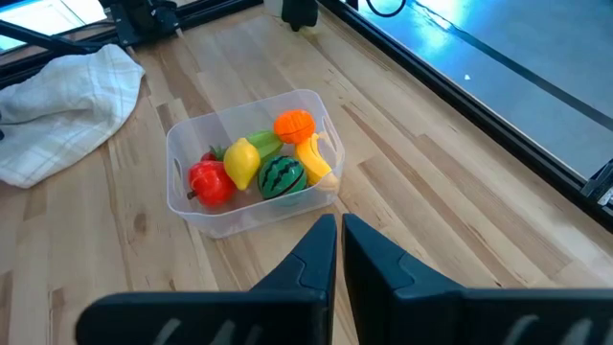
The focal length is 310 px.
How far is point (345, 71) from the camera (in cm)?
56.6
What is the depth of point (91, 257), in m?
0.384
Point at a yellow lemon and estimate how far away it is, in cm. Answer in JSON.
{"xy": [242, 163], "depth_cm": 37.1}
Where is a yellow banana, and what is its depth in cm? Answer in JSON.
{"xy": [319, 159], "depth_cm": 39.5}
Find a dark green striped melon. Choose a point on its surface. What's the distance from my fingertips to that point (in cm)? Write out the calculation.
Where the fingertips would meet: at (343, 226), depth ≈ 10.9 cm
Dark green striped melon: at (283, 176), depth ≈ 36.5 cm
Forward = object depth − fingertip depth = 36.5 − 10.9 = 25.6 cm
Right of the fingertips ≈ -4.4 cm
Down from the fingertips ≈ -1.4 cm
Distance = √(forward² + right² + down²) = √(25.6² + (-4.4)² + (-1.4)²) = 26.0 cm
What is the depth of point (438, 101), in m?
0.496
